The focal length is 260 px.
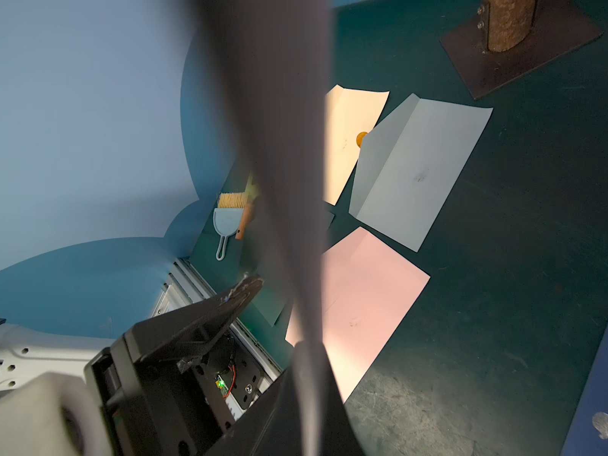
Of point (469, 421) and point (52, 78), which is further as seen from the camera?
point (52, 78)

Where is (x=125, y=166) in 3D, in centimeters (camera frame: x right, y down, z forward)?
(-40.6, -13.1, 56.8)

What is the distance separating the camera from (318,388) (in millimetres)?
74

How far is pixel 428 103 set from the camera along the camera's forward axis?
418mm

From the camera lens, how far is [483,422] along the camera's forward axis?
0.30 m

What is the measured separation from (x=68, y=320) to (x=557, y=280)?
2.935ft

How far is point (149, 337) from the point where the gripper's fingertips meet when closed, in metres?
0.09

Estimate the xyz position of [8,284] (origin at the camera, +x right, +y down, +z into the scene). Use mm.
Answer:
(-589, 104, 508)

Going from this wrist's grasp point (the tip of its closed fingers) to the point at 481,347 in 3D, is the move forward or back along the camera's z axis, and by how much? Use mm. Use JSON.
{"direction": "forward", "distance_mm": 213}

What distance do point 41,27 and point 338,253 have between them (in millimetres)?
622

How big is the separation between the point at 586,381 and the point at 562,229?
0.14 meters

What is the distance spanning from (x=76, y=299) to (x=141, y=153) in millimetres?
351

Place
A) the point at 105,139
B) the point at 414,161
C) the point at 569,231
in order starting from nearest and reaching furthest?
the point at 569,231 < the point at 414,161 < the point at 105,139

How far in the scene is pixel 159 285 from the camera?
0.71 meters

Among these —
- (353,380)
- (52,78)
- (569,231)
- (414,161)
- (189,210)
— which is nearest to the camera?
(569,231)

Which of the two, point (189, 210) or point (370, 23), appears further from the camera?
point (189, 210)

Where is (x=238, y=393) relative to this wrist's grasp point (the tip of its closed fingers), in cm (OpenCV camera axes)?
(-11.9, 23.3, 38.1)

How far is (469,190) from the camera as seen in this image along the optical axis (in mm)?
356

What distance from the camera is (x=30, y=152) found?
0.46 m

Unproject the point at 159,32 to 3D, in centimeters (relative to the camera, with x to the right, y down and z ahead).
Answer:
(-31.0, -39.1, 52.1)

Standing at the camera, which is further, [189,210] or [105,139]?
[189,210]

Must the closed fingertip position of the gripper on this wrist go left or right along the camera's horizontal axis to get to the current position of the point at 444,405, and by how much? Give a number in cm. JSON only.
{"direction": "right", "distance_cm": 16.7}

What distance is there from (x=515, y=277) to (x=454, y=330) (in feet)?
0.30

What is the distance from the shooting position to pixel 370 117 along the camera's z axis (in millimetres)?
476

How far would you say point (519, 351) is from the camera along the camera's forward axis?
29.2 centimetres

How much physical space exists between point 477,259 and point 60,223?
0.76 meters

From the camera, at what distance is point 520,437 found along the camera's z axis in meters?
0.28
